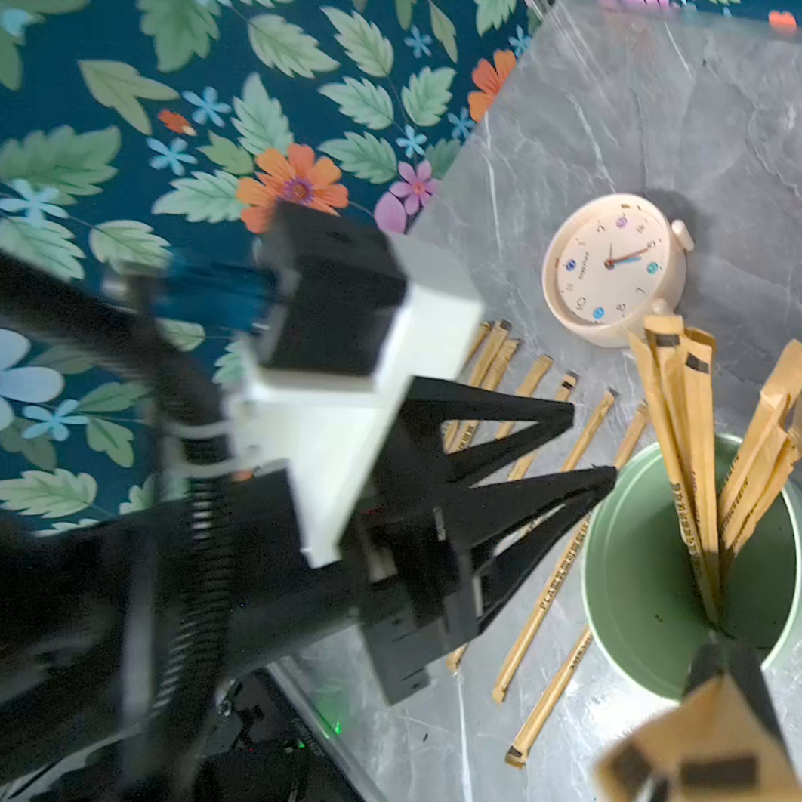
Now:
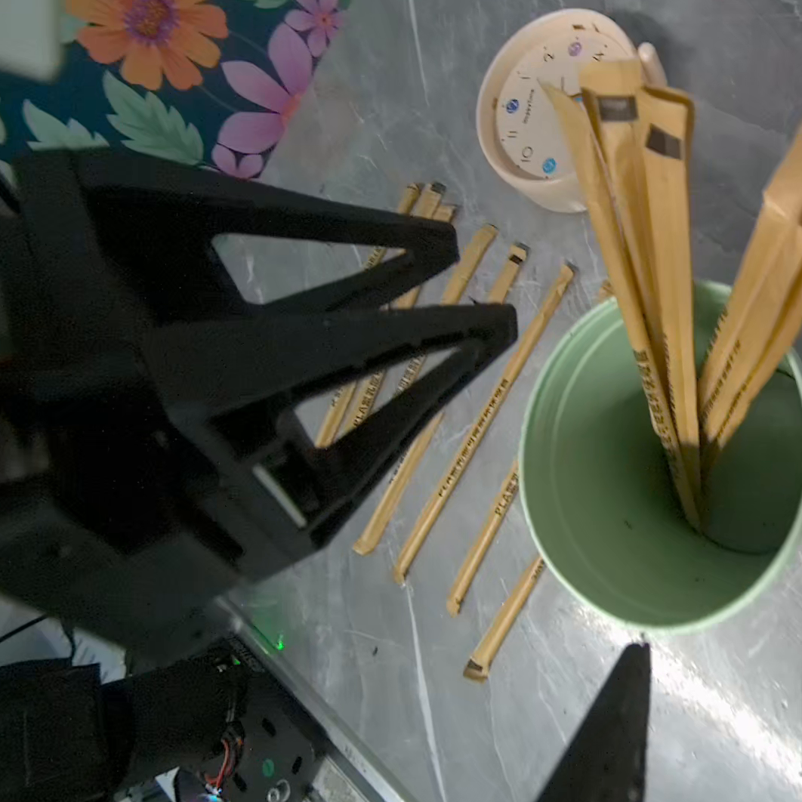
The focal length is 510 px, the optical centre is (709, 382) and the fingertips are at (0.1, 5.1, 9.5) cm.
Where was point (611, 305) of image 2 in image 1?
[654, 448]
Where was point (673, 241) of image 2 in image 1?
[701, 416]
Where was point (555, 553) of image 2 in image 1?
[607, 643]
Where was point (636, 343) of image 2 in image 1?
[673, 477]
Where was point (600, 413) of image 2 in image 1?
[640, 524]
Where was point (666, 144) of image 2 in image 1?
[698, 365]
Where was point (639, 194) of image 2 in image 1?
[679, 388]
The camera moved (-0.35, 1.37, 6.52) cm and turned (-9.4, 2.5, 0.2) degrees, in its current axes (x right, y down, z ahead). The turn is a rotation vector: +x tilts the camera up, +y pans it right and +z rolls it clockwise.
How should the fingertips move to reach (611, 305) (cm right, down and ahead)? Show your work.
Same point in image 1: (654, 448)
Lens distortion: small, but non-square pixels can throw off triangulation
Depth by eye ≈ 17.5 cm
Right of the camera = (x − centre x) × depth ÷ focal length = (611 − 709) × 17.5 ÷ 510 = -3.4 cm
Down from the camera = (y − centre y) × depth ÷ focal length = (305 − 382) × 17.5 ÷ 510 = -2.6 cm
From the fingertips = (right, down, depth) − fingertips = (-3.4, -2.6, 17.5) − (0.1, 5.1, 9.5) = (-3.5, -7.7, 8.0) cm
Would closing now pinch that exact spot? no
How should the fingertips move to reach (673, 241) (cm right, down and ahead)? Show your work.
Same point in image 1: (701, 416)
Lens distortion: small, but non-square pixels can throw off triangulation
Depth by eye ≈ 13.5 cm
Right of the camera ≈ -1.0 cm
Down from the camera ≈ -3.5 cm
From the fingertips = (right, down, depth) − fingertips = (-1.0, -3.5, 13.5) − (0.1, 5.1, 9.5) = (-1.1, -8.6, 4.0) cm
Would closing now pinch that exact spot? no
